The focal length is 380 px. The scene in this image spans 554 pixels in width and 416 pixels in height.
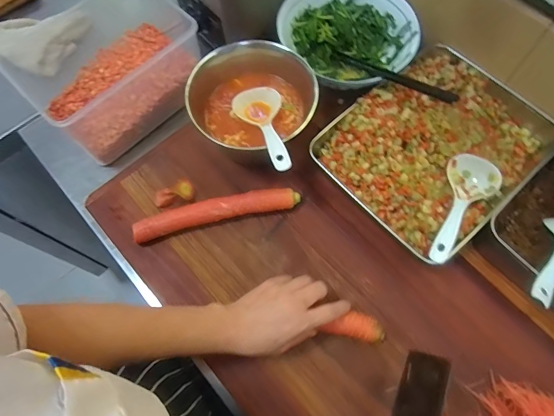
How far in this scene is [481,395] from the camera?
1.461ft

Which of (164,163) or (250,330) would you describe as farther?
(164,163)

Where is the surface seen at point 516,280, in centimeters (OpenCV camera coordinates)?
(31.8, 9.7, 50.3)

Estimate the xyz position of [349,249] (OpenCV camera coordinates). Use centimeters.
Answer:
(9.8, 5.6, 51.3)

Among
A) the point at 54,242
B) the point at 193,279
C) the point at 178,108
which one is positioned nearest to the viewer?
the point at 193,279

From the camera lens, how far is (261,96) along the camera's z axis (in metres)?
0.532

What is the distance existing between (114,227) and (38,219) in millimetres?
390

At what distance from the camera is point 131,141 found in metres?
0.576

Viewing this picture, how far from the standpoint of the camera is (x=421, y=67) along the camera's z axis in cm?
55.4

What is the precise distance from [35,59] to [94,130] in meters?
0.192

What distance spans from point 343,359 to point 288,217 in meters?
0.196

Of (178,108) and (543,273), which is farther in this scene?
(178,108)

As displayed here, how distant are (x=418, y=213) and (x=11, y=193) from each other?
0.713m

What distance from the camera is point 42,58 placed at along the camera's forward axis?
610mm

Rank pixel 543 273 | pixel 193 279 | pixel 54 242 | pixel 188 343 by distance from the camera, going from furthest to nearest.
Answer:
pixel 54 242 → pixel 193 279 → pixel 543 273 → pixel 188 343

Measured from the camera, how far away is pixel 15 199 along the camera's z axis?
0.723 metres

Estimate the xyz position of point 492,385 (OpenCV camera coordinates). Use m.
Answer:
(0.256, 0.211, 0.450)

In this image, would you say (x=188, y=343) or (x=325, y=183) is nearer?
(x=188, y=343)

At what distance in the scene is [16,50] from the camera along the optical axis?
617 mm

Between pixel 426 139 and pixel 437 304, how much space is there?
22.9cm

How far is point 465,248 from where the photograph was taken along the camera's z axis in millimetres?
526

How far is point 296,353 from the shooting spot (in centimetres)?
47.9

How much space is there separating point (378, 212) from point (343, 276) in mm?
96
